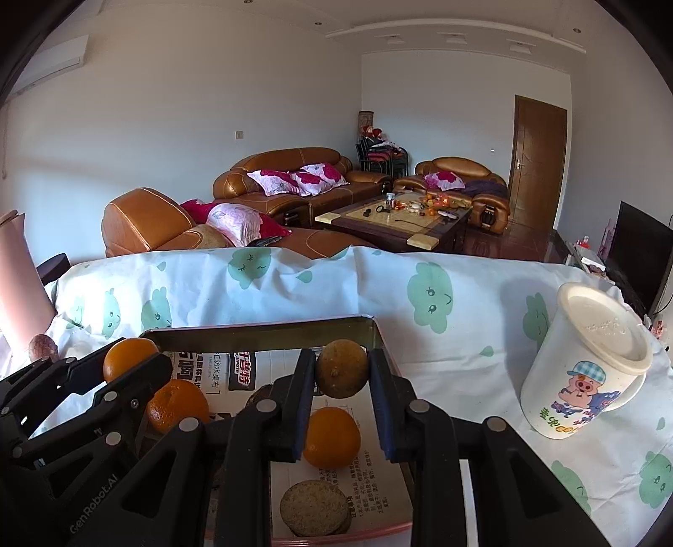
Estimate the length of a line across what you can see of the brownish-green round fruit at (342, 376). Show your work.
Physical span ≈ 2.7 cm
Edges: (342, 339), (342, 398)
Span in pixels = 398 - 339 = 59 px
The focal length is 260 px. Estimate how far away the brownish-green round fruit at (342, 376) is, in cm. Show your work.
Depth = focal length × physical span / span in pixels = 260 × 2.7 / 59 = 11.9 cm
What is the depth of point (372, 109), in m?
3.684
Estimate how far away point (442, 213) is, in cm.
172.9
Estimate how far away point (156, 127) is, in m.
1.522
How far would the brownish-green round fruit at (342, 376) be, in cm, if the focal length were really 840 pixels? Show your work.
Depth = focal length × physical span / span in pixels = 840 × 2.7 / 59 = 38.4 cm
